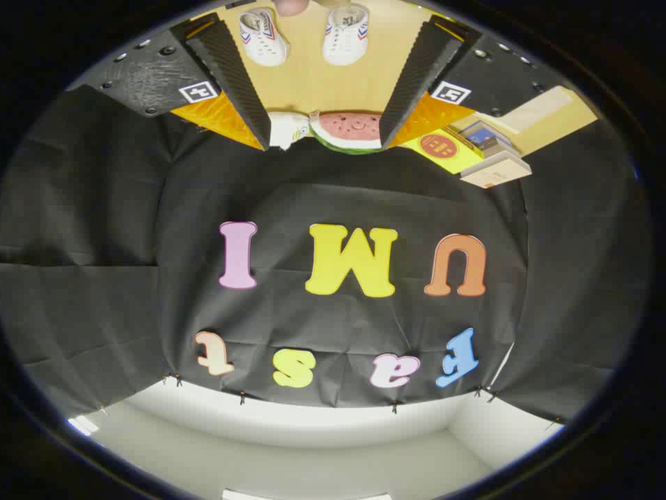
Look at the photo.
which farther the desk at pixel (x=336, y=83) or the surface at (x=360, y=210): surface at (x=360, y=210)
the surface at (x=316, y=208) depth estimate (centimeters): 88.6
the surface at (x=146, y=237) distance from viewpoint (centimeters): 72.6
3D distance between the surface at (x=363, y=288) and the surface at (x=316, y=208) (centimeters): 42.1
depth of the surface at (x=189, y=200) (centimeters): 83.2
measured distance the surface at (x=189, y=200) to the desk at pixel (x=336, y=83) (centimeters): 81.6
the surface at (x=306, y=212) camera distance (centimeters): 88.4
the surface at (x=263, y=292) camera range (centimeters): 89.4
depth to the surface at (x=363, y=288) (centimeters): 91.2
